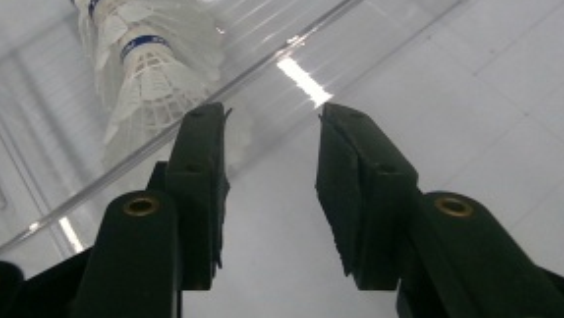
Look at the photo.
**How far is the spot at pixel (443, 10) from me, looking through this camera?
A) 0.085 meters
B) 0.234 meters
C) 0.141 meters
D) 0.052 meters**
B)

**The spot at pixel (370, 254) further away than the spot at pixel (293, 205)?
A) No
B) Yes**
A)

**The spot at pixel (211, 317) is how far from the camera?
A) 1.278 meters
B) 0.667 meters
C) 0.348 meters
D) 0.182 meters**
D)

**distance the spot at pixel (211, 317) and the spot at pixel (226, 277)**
0.017 meters.

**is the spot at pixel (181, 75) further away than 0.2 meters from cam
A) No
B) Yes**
A)

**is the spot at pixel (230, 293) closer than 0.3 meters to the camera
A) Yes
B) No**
A)

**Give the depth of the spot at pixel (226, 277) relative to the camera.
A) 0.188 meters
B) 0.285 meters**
A)

